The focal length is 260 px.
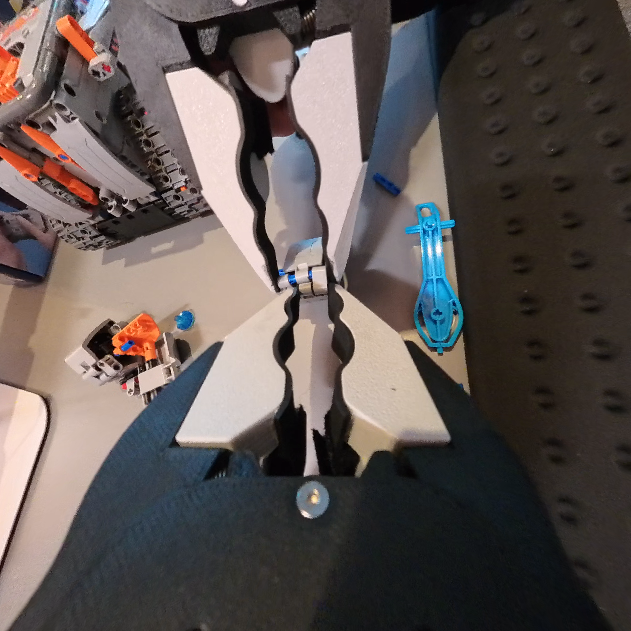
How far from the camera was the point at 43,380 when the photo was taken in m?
0.254

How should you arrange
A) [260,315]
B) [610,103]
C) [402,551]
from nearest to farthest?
[402,551]
[260,315]
[610,103]

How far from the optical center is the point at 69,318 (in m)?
0.264

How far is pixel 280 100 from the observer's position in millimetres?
133

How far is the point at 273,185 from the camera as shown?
0.223 m

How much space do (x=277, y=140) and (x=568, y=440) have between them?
28.1 cm

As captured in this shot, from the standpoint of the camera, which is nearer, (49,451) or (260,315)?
(260,315)

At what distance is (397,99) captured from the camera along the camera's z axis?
8.11 inches

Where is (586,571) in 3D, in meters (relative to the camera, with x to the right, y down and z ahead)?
(0.105, 0.099, 0.103)

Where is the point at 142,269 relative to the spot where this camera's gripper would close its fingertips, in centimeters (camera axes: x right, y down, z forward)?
(-16.3, -2.7, 9.7)

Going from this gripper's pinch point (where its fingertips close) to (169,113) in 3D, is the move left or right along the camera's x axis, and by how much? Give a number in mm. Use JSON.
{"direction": "left", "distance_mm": 59}

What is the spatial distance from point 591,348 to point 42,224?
1.545 ft

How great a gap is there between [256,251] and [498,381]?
13.6 centimetres

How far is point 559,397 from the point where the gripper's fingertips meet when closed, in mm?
125

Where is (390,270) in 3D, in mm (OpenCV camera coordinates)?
(50, -30, 176)

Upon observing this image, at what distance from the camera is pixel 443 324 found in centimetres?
15.4

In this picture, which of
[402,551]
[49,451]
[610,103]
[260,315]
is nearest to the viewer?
[402,551]

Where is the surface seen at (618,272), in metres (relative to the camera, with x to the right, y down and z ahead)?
(0.139, -0.020, 0.122)

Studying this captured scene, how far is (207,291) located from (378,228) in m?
0.144

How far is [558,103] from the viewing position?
148 mm

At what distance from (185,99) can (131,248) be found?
205 millimetres

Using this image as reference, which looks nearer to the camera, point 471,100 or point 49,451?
point 471,100

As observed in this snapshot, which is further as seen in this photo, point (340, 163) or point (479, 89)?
point (479, 89)

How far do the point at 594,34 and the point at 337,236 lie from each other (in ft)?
0.639

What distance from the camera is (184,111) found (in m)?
0.105

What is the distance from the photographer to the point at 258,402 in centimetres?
7.2

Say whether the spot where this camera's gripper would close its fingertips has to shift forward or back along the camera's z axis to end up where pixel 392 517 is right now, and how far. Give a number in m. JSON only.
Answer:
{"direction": "back", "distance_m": 0.105}
